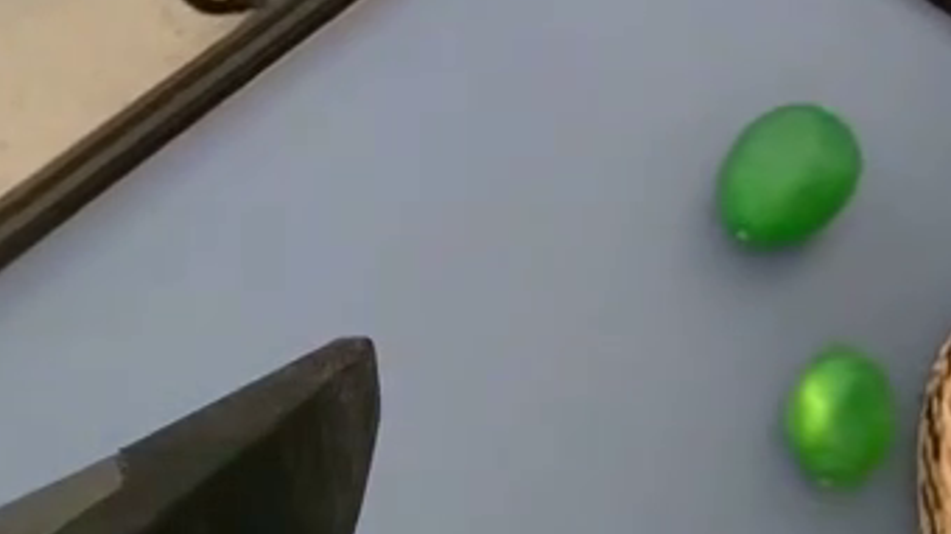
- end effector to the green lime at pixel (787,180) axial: 0.347m
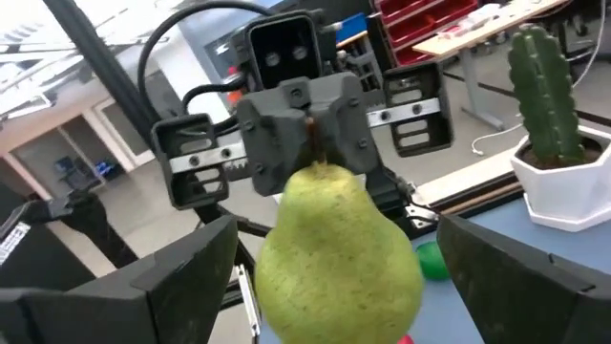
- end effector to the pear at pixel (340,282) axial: 0.006m
